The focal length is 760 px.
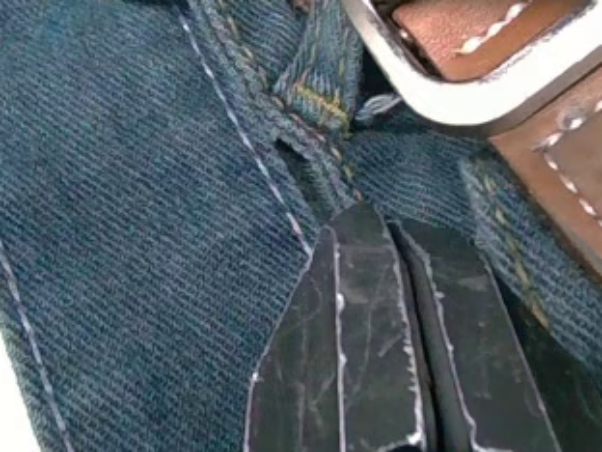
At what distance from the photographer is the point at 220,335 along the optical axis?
97 millimetres

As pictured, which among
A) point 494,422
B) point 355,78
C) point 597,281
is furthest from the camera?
point 355,78

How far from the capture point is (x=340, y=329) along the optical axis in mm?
68

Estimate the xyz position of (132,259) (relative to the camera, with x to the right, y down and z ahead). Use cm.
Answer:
(-2.2, 0.4, 10.2)

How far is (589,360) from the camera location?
88 mm

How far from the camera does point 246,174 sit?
106 mm

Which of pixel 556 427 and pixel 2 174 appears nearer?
pixel 556 427

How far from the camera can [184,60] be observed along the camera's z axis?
0.112m

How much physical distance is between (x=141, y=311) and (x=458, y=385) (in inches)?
1.89

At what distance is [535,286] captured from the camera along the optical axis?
93mm

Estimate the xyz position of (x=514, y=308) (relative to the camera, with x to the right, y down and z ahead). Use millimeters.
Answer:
(21, 8, 76)

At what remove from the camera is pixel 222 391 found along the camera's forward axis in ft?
0.308

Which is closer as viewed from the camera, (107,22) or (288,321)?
(288,321)

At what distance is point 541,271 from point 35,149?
7.1 centimetres

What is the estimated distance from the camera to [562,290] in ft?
0.298

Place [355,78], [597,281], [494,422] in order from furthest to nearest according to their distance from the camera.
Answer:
[355,78] > [597,281] > [494,422]

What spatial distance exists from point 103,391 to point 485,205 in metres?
0.052

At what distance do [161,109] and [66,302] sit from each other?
31 mm

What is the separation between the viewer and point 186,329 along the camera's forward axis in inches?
3.83

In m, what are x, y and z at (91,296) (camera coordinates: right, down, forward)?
(-0.027, 0.009, 0.099)

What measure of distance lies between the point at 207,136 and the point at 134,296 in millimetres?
25

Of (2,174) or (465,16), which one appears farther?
(2,174)
